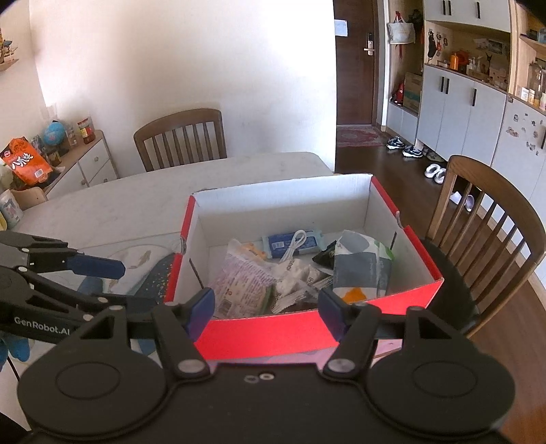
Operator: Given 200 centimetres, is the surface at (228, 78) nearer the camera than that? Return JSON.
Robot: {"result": true}
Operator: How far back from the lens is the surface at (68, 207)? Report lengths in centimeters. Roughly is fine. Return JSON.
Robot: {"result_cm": 61}
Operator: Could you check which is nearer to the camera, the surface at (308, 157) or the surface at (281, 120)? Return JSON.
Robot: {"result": "surface at (308, 157)"}
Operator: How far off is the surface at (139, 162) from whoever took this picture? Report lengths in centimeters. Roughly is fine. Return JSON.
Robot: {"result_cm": 128}
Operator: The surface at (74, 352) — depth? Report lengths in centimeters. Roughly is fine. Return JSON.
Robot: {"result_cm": 5}
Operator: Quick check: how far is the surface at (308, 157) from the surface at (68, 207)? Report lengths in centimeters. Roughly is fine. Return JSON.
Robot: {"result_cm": 75}
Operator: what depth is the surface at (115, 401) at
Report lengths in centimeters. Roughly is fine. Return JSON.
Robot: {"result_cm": 4}
